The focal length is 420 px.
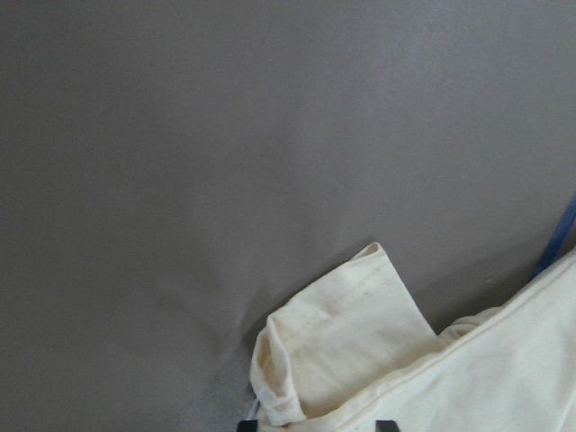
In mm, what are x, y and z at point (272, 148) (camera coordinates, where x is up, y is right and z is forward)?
(28, -7, 169)

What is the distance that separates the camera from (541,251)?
222 millimetres

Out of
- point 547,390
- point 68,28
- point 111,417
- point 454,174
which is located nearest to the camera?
point 68,28

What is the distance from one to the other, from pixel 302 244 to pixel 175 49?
0.091 meters

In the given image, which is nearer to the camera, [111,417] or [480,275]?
[111,417]

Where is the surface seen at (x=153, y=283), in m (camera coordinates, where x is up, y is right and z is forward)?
(-0.025, -0.053, 0.164)

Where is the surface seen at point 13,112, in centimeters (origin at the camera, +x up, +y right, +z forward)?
(3.6, -9.4, 14.2)

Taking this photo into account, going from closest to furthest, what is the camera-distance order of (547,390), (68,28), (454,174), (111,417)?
(68,28), (111,417), (454,174), (547,390)

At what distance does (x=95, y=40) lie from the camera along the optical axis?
5.77 inches

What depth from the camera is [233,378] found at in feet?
0.587

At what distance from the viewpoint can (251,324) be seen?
0.179m

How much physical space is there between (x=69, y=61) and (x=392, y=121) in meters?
0.128

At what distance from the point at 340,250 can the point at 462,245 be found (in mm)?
64

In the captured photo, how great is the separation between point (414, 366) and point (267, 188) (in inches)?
4.43

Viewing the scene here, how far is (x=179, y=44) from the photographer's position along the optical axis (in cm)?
15.5

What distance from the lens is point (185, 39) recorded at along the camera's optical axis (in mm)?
155

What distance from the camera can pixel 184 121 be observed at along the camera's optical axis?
0.158 m

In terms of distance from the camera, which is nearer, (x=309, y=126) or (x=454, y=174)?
(x=309, y=126)

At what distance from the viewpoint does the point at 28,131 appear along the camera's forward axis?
144 mm

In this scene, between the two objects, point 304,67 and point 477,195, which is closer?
point 304,67

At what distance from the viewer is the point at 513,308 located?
0.218 metres

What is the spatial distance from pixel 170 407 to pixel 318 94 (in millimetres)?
142

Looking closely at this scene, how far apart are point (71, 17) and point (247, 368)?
0.151 metres
